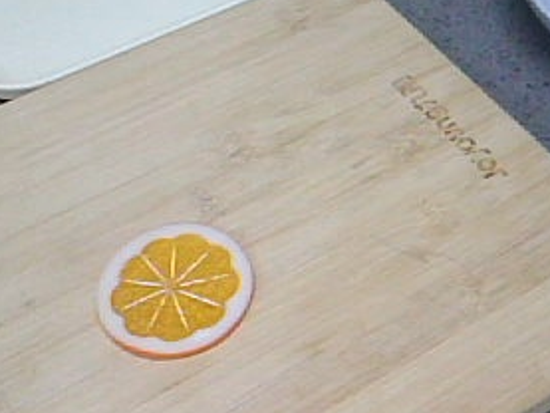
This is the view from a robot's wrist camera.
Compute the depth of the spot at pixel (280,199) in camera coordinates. around 38.6 centimeters
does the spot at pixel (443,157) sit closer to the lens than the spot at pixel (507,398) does nope
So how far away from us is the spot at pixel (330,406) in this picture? around 32.5 centimeters
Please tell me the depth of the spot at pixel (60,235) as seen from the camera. around 38.3 centimeters
